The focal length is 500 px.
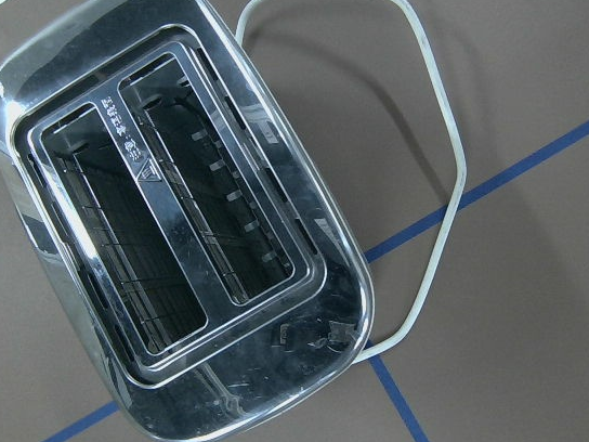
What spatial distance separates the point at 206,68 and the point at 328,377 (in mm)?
179

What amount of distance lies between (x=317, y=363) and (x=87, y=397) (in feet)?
1.016

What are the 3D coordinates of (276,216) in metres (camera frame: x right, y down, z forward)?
(-0.009, -0.003, 0.264)

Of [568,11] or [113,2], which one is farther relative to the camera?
[568,11]

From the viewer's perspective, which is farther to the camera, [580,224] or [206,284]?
[580,224]

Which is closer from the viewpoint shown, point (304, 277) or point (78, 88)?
point (304, 277)

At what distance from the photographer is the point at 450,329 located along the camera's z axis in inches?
16.46

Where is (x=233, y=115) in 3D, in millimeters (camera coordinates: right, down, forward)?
(-33, -58, 277)

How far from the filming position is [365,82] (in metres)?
0.445

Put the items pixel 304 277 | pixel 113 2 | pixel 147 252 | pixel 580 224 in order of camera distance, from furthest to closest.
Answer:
1. pixel 580 224
2. pixel 147 252
3. pixel 113 2
4. pixel 304 277

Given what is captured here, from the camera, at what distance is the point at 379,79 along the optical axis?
444 millimetres

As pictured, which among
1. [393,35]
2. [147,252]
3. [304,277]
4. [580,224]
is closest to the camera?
[304,277]

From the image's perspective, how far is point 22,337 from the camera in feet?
1.593

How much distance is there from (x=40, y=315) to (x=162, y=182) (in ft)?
0.952

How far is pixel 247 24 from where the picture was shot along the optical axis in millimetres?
468

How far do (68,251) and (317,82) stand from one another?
264 millimetres

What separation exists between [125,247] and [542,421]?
0.351 m

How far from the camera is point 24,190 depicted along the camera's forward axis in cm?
29.2

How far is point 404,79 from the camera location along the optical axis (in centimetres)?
44.0

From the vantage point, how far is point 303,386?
25.6cm

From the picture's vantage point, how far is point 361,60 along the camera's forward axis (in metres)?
0.447

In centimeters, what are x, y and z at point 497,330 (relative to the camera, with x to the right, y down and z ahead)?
(16.9, 9.1, 41.2)

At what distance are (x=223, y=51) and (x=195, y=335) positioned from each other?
0.154 metres
